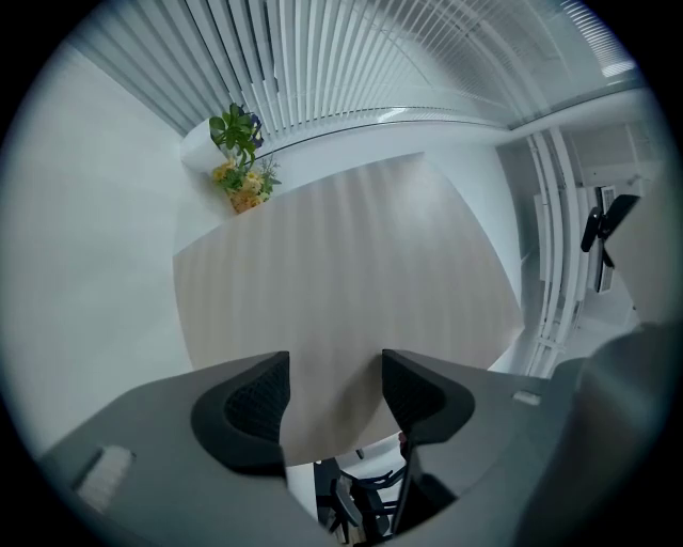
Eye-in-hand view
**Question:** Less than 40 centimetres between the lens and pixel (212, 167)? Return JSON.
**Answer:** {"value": true}

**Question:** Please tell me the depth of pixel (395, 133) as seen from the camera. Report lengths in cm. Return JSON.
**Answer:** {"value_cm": 49.8}

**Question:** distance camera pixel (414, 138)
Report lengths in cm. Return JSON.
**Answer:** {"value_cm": 57.2}

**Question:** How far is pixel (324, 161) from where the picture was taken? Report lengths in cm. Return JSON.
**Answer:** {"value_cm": 56.4}

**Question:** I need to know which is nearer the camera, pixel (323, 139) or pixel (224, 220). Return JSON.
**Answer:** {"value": "pixel (224, 220)"}

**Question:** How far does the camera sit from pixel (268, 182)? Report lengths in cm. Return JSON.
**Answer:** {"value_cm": 37.3}

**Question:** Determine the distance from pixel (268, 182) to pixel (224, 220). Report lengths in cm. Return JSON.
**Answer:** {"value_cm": 16.3}

